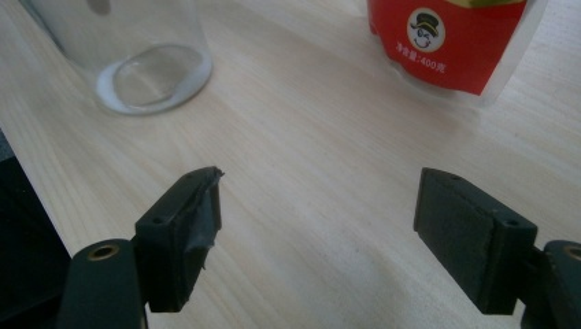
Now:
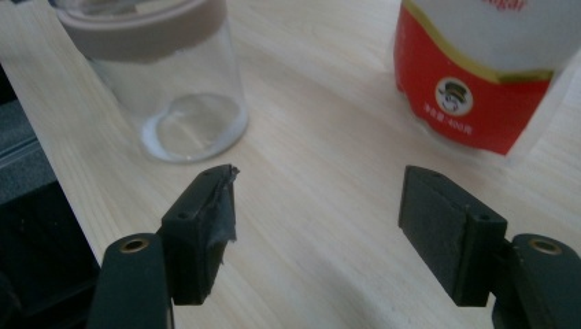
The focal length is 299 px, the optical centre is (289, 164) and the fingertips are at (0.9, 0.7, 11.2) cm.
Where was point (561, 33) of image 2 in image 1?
out of view
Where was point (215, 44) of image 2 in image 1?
out of view
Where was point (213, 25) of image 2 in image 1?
out of view
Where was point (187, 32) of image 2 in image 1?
out of view
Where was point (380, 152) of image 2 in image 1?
[351, 98]
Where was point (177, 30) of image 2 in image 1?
out of view
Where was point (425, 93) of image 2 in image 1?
[397, 31]
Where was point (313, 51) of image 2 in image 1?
out of view
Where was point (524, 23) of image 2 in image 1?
out of view
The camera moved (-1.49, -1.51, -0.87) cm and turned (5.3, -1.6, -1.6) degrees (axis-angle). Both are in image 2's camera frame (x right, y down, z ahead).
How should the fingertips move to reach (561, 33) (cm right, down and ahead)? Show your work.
Match in image 1: out of view, so can't triangulate
Depth ~ 12.0 cm
Right of the camera = (x - centre x) * depth / focal length = (561 - 289) * 12.0 / 299 = 10.9 cm
Down from the camera = (y - centre y) * depth / focal length = (33 - 164) * 12.0 / 299 = -5.3 cm
Offset = (right, down, depth) - fingertips = (10.9, -5.3, 12.0) - (0.9, 0.7, 11.2) = (10.0, -6.0, 0.8) cm
Is that point where the fingertips would close? no
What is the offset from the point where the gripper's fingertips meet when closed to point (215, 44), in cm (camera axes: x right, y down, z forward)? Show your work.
Match in image 1: out of view, so can't triangulate
Depth ~ 15.4 cm
Right of the camera = (x - centre x) * depth / focal length = (215 - 289) * 15.4 / 299 = -3.8 cm
Down from the camera = (y - centre y) * depth / focal length = (44 - 164) * 15.4 / 299 = -6.2 cm
Offset = (right, down, depth) - fingertips = (-3.8, -6.2, 15.4) - (0.9, 0.7, 11.2) = (-4.7, -6.9, 4.2) cm
Is that point where the fingertips would close? no
